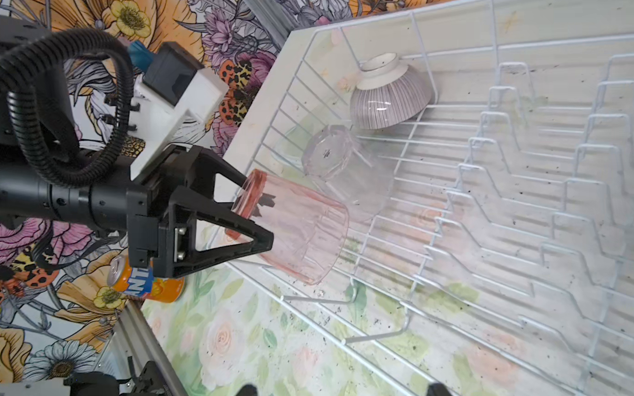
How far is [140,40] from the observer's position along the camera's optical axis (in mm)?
661

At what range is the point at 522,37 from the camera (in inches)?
14.92

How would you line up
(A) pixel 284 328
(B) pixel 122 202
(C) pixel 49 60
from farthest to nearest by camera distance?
(A) pixel 284 328 → (B) pixel 122 202 → (C) pixel 49 60

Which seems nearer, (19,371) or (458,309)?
(458,309)

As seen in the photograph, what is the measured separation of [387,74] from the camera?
0.385m

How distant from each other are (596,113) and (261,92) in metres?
0.634

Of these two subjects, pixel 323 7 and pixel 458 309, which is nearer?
pixel 458 309

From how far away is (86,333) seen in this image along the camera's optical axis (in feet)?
2.272

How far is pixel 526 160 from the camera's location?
0.311m

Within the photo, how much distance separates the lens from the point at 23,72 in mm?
145

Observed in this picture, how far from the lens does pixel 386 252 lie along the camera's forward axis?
369 mm

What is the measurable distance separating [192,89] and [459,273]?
285 mm

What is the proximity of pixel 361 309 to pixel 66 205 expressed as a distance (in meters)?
0.291

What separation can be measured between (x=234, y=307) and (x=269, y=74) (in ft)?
1.699

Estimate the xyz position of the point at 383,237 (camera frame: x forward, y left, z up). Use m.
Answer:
(0.380, -0.086, -0.049)

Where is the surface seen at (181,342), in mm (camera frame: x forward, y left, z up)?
(546, 239, -244)

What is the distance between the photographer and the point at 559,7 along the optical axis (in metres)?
0.365
